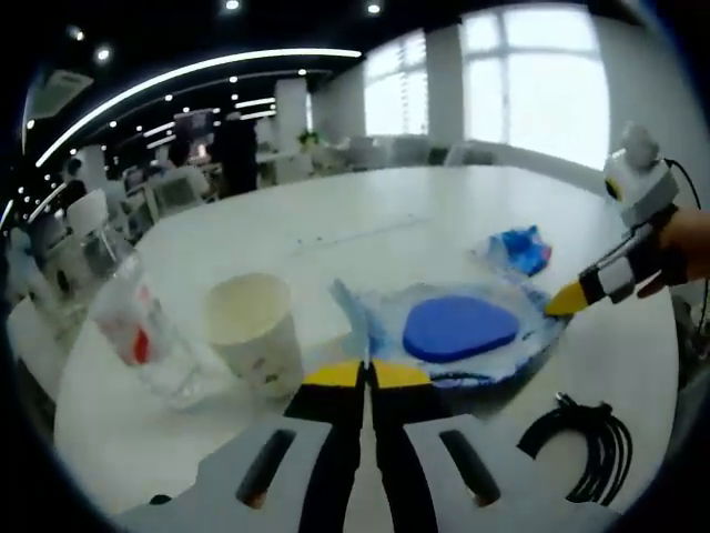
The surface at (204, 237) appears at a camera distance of 0.44 m.
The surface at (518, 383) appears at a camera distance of 0.14 m.
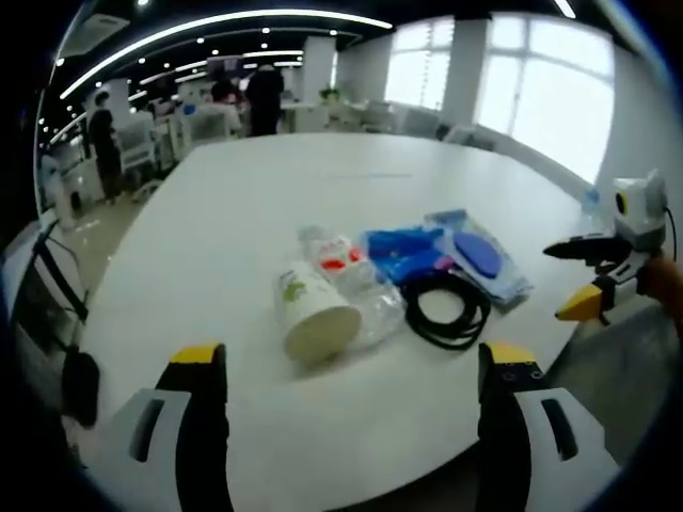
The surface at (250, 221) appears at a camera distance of 0.36 m.
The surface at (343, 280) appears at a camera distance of 0.22 m.
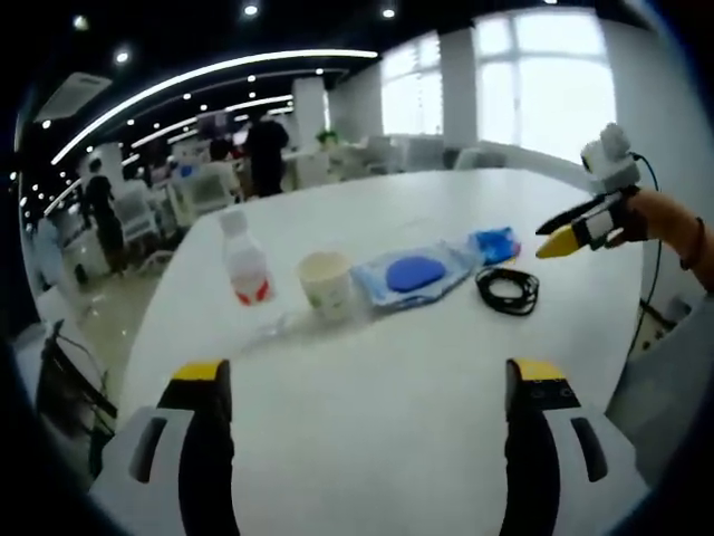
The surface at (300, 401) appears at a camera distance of 0.21 m.
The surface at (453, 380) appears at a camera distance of 0.23 m.
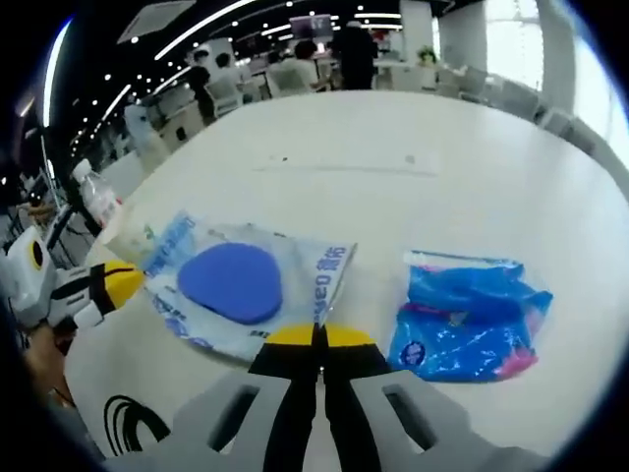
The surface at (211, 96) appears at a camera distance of 2.03 m.
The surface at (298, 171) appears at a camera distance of 0.29 m.
